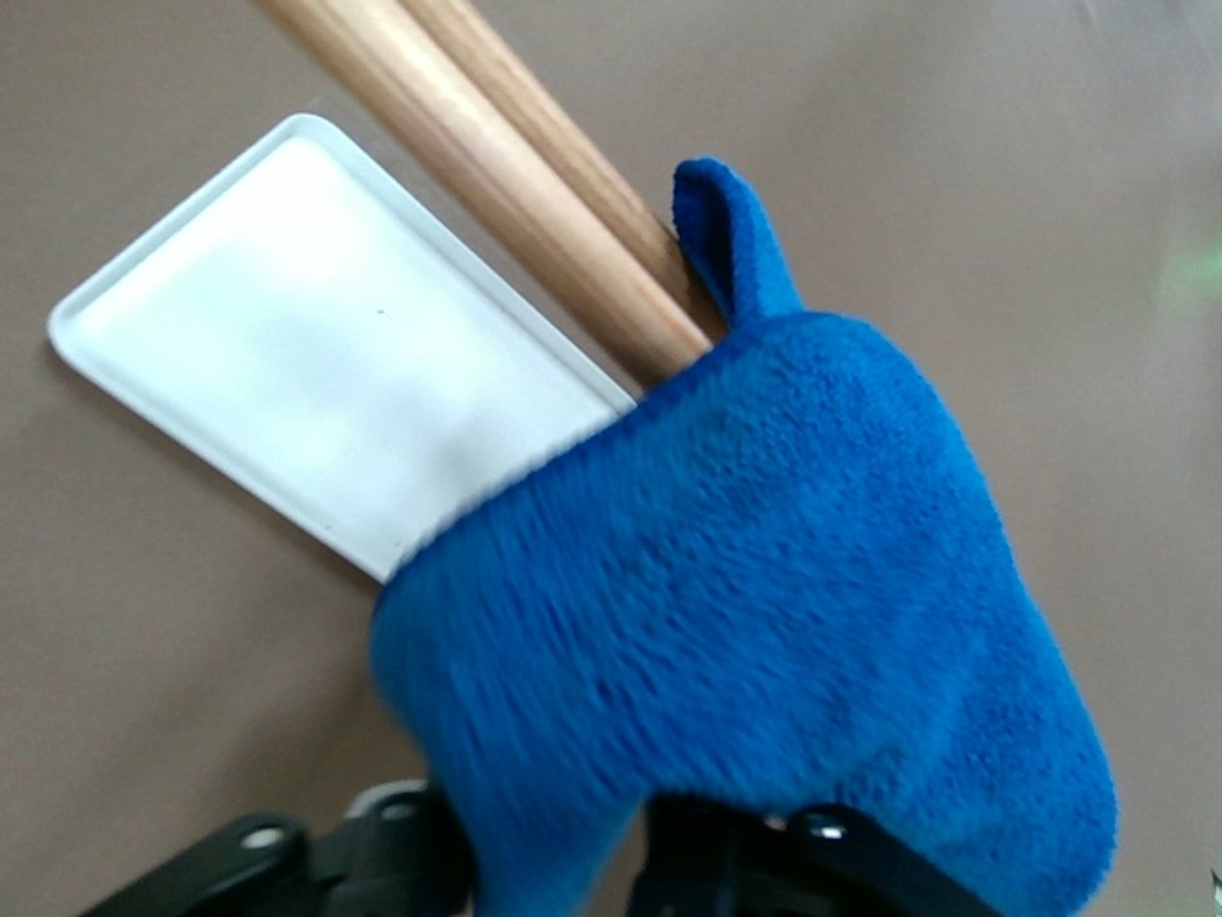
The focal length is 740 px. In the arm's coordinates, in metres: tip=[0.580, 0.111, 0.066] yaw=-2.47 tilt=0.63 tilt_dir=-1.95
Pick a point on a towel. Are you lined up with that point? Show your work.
Towel: at (764, 612)
Where the gripper would land, going straight down: (570, 746)
Gap right in the image ≈ -0.011 m (measured parallel to the ground, though from here the point appears right of the landing spot)
Gap up in the image ≈ 0.028 m
Image right, in the arm's axes = (cos(yaw), sin(yaw)) = (cos(-2.47), sin(-2.47)) = (-0.783, -0.622)
Image up, in the arm's axes = (-sin(yaw), cos(yaw)) = (0.622, -0.783)
Move = gap right · image right + gap up · image up = -0.011 · (-0.783, -0.622) + 0.028 · (0.622, -0.783) = (0.026, -0.015) m
Goal = tip + move = (0.580, 0.111) + (0.026, -0.015) = (0.606, 0.096) m
Length of the move = √(0.026² + (-0.015)²) = 0.030 m
Lined up (within 0.02 m)? 0.030 ≥ 0.02, so no
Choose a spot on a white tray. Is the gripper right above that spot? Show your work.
White tray: at (306, 363)
Where the gripper would land, going straight down: (570, 746)
Gap right in the image ≈ -0.050 m
Gap up in the image ≈ 0.103 m
Image right, in the arm's axes = (cos(yaw), sin(yaw)) = (cos(-2.47), sin(-2.47)) = (-0.783, -0.622)
Image up, in the arm's axes = (-sin(yaw), cos(yaw)) = (0.622, -0.783)
Move = gap right · image right + gap up · image up = -0.050 · (-0.783, -0.622) + 0.103 · (0.622, -0.783) = (0.103, -0.050) m
Goal = tip + move = (0.580, 0.111) + (0.103, -0.050) = (0.683, 0.061) m
Length of the move = √(0.103² + (-0.050)²) = 0.114 m
Lined up (within 0.02 m)? 0.114 ≥ 0.02, so no
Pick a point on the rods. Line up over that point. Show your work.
Rods: at (516, 182)
Where the gripper would land, going straight down: (570, 746)
Gap right in the image ≈ -0.041 m
Gap up in the image ≈ 0.093 m
Image right, in the arm's axes = (cos(yaw), sin(yaw)) = (cos(-2.47), sin(-2.47)) = (-0.783, -0.622)
Image up, in the arm's axes = (-sin(yaw), cos(yaw)) = (0.622, -0.783)
Move = gap right · image right + gap up · image up = -0.041 · (-0.783, -0.622) + 0.093 · (0.622, -0.783) = (0.090, -0.047) m
Goal = tip + move = (0.580, 0.111) + (0.090, -0.047) = (0.670, 0.064) m
Length of the move = √(0.090² + (-0.047)²) = 0.102 m
Lined up before moving (within 0.02 m)? 0.102 ≥ 0.02, so no
